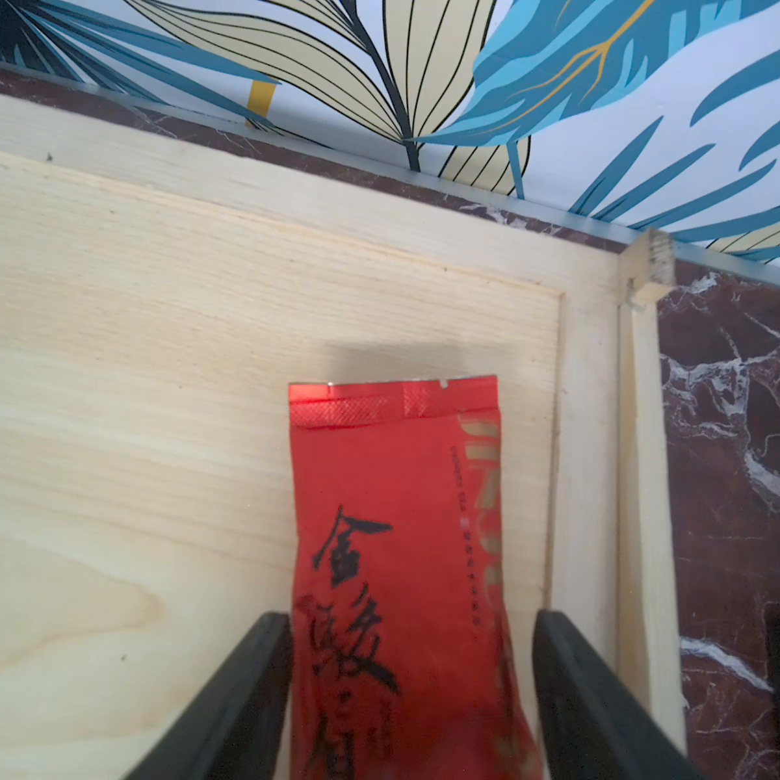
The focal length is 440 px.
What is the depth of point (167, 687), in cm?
10.2
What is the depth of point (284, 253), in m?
0.139
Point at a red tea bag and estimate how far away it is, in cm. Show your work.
Location: (405, 705)
Opposite edges: (295, 578), (501, 578)
Span in the image = 501 - 295 = 206 px
True span: about 4.5 cm
Distance = focal length * true span / span in the image = 440 * 4.5 / 206 = 9.6 cm
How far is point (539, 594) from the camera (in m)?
0.120
